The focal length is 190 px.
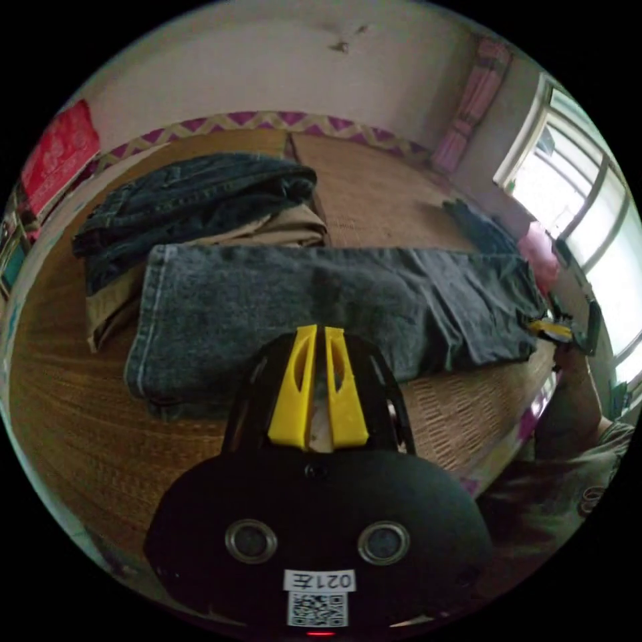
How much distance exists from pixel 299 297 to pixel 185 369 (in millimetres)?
170

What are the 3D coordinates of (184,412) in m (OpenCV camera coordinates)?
(-0.150, 0.090, 0.154)

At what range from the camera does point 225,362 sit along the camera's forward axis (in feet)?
0.618

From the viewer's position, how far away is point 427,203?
0.691 m

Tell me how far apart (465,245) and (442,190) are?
2.960ft

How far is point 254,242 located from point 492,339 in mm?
543

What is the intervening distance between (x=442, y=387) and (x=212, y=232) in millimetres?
438

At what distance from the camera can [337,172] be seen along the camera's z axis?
62.3 cm

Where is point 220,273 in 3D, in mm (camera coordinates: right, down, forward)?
(-149, -76, 236)

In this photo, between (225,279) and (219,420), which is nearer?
(219,420)

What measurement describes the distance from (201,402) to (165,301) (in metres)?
0.145

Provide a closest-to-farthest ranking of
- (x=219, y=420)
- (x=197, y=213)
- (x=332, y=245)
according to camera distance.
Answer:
(x=219, y=420) → (x=197, y=213) → (x=332, y=245)

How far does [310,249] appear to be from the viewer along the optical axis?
0.322m

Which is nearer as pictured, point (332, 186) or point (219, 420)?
point (219, 420)

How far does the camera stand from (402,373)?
246 millimetres

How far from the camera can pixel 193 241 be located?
0.231 m

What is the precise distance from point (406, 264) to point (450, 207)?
0.704 metres

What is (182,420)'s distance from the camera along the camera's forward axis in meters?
0.150

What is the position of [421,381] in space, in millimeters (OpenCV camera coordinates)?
(143, 80, 252)

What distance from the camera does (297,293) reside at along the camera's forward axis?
0.259 meters

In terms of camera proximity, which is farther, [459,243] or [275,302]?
[459,243]

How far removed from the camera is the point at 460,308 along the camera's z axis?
1.173ft

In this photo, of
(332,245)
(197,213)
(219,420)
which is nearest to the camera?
(219,420)
